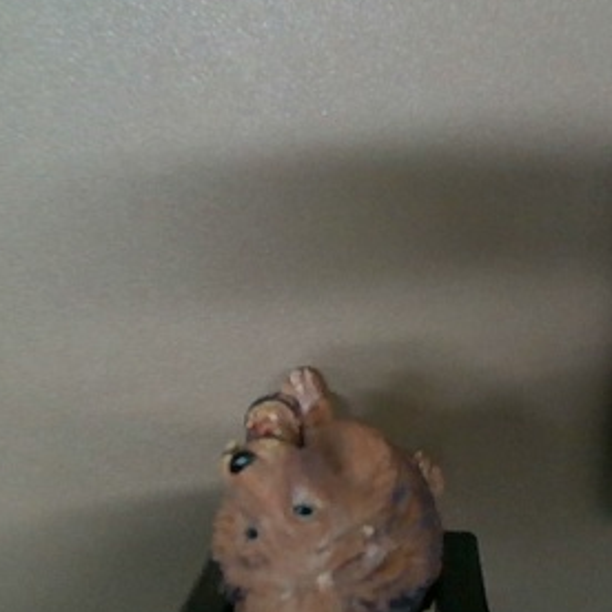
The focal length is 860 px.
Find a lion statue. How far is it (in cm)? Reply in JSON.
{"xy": [327, 544], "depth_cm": 12.5}
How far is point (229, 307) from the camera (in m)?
0.179
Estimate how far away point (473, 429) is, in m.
0.186
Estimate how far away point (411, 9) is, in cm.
16.7
